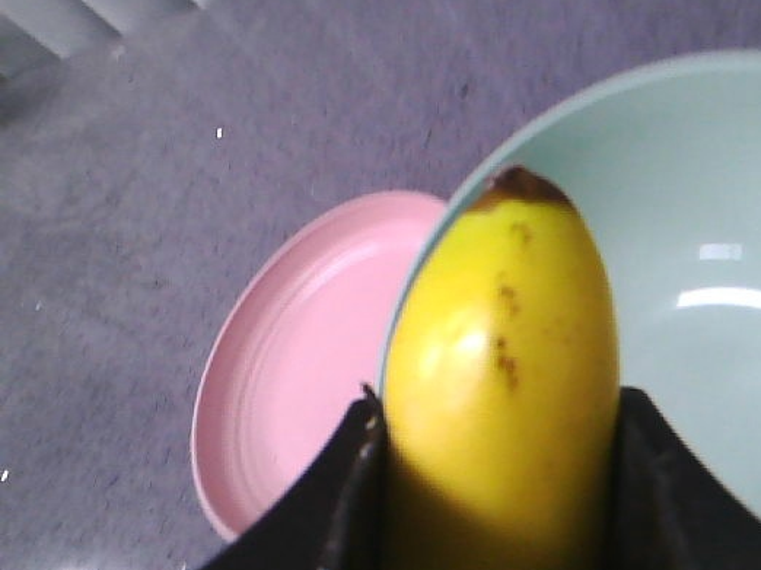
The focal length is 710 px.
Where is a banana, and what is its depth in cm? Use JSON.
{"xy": [503, 359], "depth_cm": 9.7}
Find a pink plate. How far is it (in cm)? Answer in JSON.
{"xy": [299, 341], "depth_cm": 44.4}
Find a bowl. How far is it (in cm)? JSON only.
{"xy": [750, 188], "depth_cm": 27.7}
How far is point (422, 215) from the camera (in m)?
0.414
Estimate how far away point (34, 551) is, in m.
0.476
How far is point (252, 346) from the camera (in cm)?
44.7
